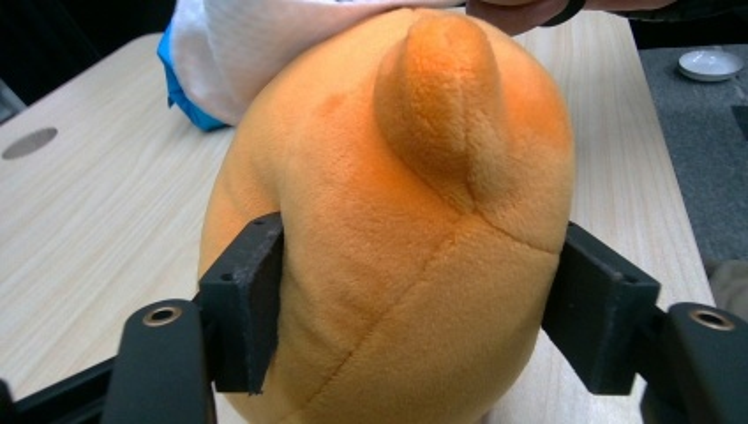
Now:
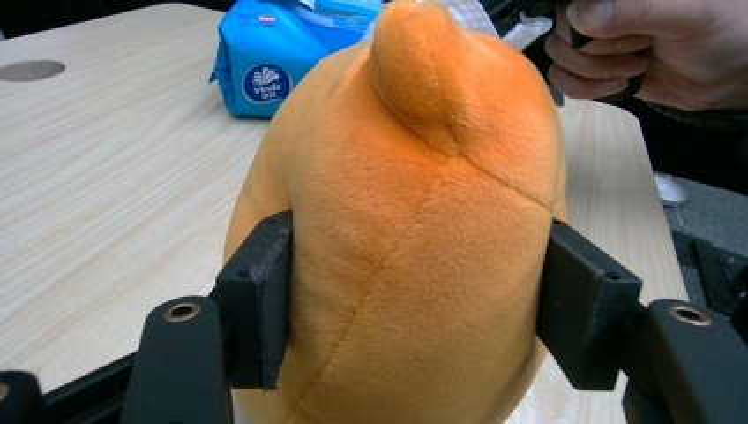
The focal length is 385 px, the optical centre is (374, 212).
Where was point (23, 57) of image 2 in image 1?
[24, 132]
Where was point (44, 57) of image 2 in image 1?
[41, 126]
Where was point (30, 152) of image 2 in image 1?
[40, 216]
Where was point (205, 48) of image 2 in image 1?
hidden
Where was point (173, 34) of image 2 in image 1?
[145, 68]
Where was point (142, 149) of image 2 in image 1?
[128, 186]
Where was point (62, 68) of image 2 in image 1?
[55, 132]
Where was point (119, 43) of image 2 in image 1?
[99, 93]
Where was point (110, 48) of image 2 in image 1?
[92, 100]
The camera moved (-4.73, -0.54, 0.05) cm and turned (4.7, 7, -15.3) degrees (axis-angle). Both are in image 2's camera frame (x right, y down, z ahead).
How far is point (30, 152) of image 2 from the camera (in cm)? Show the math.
In image 1: (40, 216)
Lens distortion: small
Without the rotation = (40, 216) rotated by (-4.7, -7, 15.3) degrees = (-42, 144)
Disparity in x = -42 − 30 = -72 px
Pixels from centre = -42 − 374 = -416 px
Depth = (focal length × move right − pixels from centre × move ahead) / disparity = (385 × (-4.73) − (-416) × 0.05) / (-72) = (-1821.05 − (-20.8)) / (-72) = -1800.25 / (-72) = 25.0 cm
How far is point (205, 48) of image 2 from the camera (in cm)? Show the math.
In image 1: hidden, so can't triangulate
Estimated depth ≈ 40.4 cm
